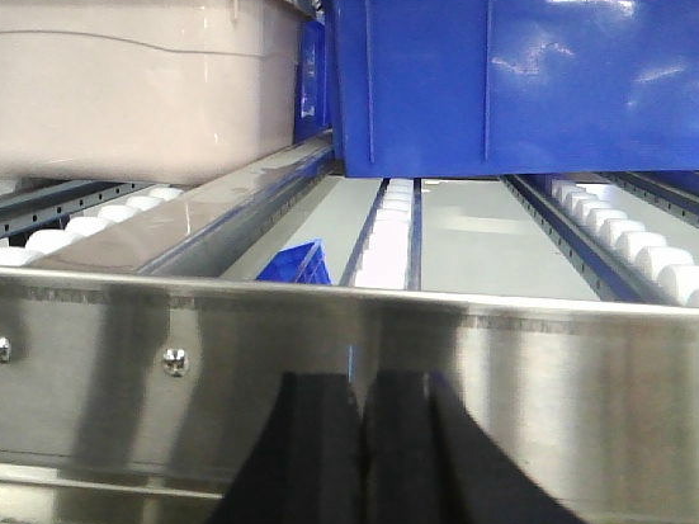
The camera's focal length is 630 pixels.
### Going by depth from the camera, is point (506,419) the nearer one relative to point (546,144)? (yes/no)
yes

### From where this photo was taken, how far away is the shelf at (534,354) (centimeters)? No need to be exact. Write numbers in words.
eighteen centimetres

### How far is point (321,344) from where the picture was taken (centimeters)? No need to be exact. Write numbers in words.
eighteen centimetres

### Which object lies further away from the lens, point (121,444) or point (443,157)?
point (443,157)

